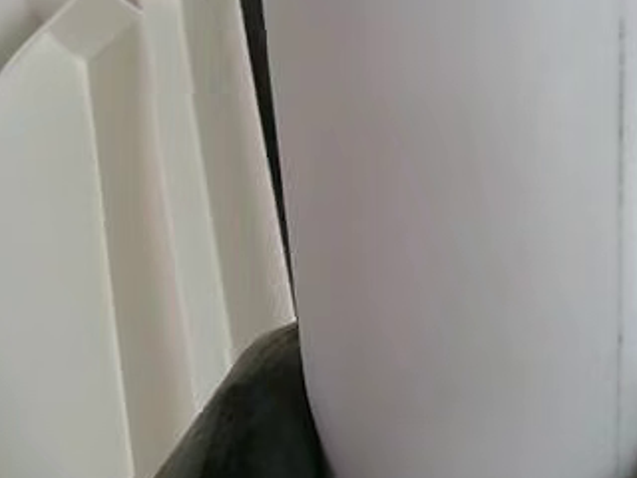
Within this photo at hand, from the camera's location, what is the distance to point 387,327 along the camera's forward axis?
0.207ft

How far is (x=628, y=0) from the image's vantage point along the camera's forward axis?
0.201 ft

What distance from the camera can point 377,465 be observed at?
6.6cm

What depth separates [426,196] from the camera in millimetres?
61

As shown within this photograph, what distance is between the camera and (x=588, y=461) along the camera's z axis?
0.06m

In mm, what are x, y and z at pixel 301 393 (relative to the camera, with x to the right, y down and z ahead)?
(-1, 14, 72)

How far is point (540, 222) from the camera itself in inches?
2.36

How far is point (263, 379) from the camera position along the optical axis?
0.07 metres

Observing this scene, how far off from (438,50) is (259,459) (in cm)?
3.4

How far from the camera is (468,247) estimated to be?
0.06m

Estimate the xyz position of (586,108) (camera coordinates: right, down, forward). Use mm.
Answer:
(20, -10, 60)

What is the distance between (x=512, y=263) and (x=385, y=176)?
12mm

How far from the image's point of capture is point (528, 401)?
0.198 ft

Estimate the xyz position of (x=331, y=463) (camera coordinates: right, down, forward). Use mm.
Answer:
(1, 20, 69)
